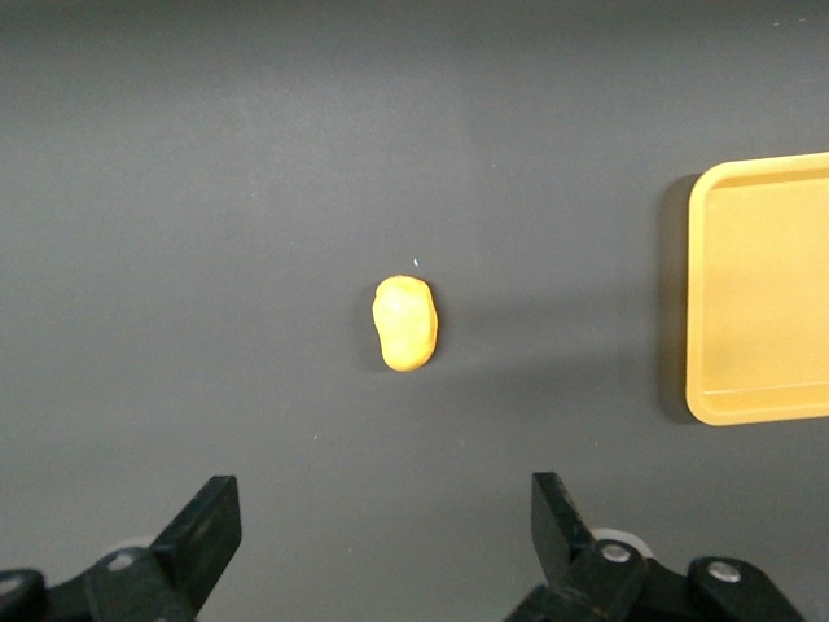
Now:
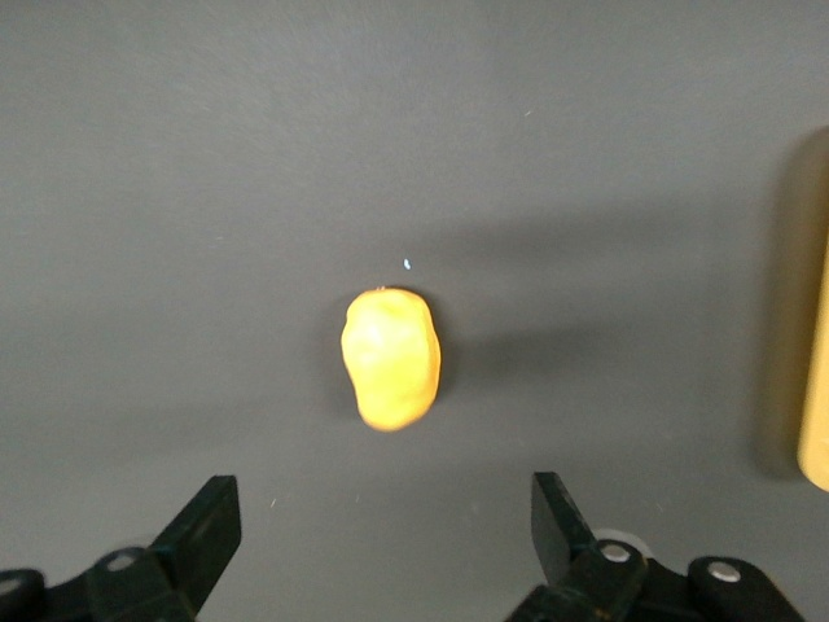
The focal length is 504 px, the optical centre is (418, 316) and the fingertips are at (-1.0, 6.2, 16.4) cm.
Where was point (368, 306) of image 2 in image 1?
[391, 285]
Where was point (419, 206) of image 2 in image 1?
[424, 224]
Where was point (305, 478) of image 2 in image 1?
[339, 414]
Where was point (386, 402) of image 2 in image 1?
[401, 348]
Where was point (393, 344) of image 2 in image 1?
[406, 308]
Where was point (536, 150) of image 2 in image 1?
[499, 189]
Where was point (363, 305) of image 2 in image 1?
[387, 284]
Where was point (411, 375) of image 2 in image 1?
[418, 329]
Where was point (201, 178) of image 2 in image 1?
[283, 204]
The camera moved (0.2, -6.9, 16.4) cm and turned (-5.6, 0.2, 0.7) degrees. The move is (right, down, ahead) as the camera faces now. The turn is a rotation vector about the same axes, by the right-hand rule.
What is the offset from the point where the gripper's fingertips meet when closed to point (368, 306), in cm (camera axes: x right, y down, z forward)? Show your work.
Same point in image 1: (391, 285)
Lens distortion: small
Without the rotation = (391, 285) rotated by (5.6, -0.2, -0.7) degrees = (388, 235)
Shift in y = 235 - 306 = -71 px
Pixels from centre = 235 - 316 = -81 px
Depth = (focal length * move down - pixels from centre * move ahead) / shift = (504 * (-6.9) - (-81) * 16.4) / (-71) = (-3477.6 - (-1328.4)) / (-71) = -2149.2 / (-71) = 30.3 cm
Right of the camera = (x - centre x) * depth / focal length = (368 - 418) * 30.3 / 504 = -3.0 cm
Down from the camera = (y - centre y) * depth / focal length = (306 - 316) * 30.3 / 504 = -0.6 cm
From the fingertips = (right, down, depth) - fingertips = (-3.0, -0.6, 30.3) - (-1.0, 6.2, 16.4) = (-2.0, -6.8, 13.9) cm
Is that point where the fingertips would close? no
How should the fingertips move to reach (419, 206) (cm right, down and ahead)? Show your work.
Same point in image 1: (424, 224)
Lens distortion: small
Without the rotation = (424, 224) rotated by (5.6, -0.2, -0.7) degrees = (421, 172)
Shift in y = 172 - 206 = -34 px
Pixels from centre = 172 - 316 = -144 px
Depth = (focal length * move down - pixels from centre * move ahead) / shift = (504 * (-6.9) - (-144) * 16.4) / (-34) = (-3477.6 - (-2361.6)) / (-34) = -1116 / (-34) = 32.8 cm
Right of the camera = (x - centre x) * depth / focal length = (419 - 418) * 32.8 / 504 = 0.1 cm
Down from the camera = (y - centre y) * depth / focal length = (206 - 316) * 32.8 / 504 = -7.2 cm
From the fingertips = (right, down, depth) - fingertips = (0.1, -7.2, 32.8) - (-1.0, 6.2, 16.4) = (1.1, -13.4, 16.4) cm
Is that point where the fingertips would close? no
